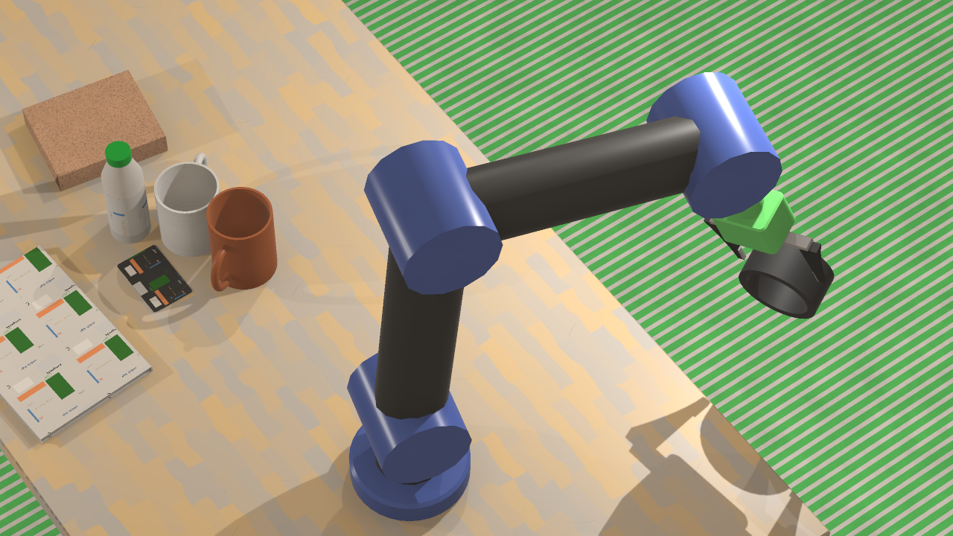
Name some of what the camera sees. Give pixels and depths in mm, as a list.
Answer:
- book [57,348]: 2950 mm
- mug [185,205]: 3078 mm

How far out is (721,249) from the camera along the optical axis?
12.710ft

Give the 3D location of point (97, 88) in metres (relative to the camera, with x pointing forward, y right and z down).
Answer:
(3.153, -0.473, -0.224)

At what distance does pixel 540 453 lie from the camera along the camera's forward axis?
2.883m

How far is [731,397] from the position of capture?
3716mm

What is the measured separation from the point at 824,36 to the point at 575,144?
166.5cm

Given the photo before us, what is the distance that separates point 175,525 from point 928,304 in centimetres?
144.3

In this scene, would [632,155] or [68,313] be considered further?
[68,313]

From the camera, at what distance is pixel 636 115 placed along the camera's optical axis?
402.7 centimetres

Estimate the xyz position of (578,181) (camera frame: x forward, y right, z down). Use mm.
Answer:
(2523, 102, -87)

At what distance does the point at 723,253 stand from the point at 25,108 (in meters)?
1.205

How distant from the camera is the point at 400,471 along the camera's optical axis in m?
2.747

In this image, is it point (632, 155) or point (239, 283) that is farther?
point (239, 283)

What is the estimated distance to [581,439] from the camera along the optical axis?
2895mm

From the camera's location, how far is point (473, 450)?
113.56 inches

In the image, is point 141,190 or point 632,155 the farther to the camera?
point 141,190

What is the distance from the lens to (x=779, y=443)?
12.043 ft

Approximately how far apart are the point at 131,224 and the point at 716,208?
2.531ft
